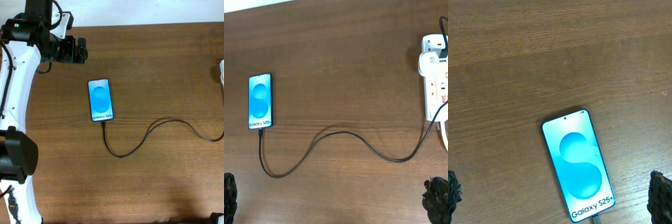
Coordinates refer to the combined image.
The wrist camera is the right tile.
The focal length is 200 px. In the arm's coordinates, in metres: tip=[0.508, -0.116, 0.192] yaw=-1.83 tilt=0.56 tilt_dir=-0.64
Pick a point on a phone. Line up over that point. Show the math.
Phone: pixel (579, 167)
Going straight down, the gripper lands at: (525, 143)
Error right in the picture ≈ 0.079 m
Error up in the picture ≈ -0.035 m
Picture right, in the arm's axes = (cos(yaw), sin(yaw)) = (cos(-1.83), sin(-1.83)) = (-0.256, -0.967)
Picture up, in the arm's axes = (-sin(yaw), cos(yaw)) = (0.967, -0.256)
Move = error right × picture right + error up × picture up = 0.079 × (-0.256, -0.967) + (-0.035) × (0.967, -0.256) = (-0.054, -0.067) m
Goal = tip + move = (0.508, -0.116) + (-0.054, -0.067) = (0.454, -0.183) m
Length of the move = √((-0.054)² + (-0.067)²) = 0.086 m
Lined up before moving (within 0.02 m)? 0.086 ≥ 0.02, so no
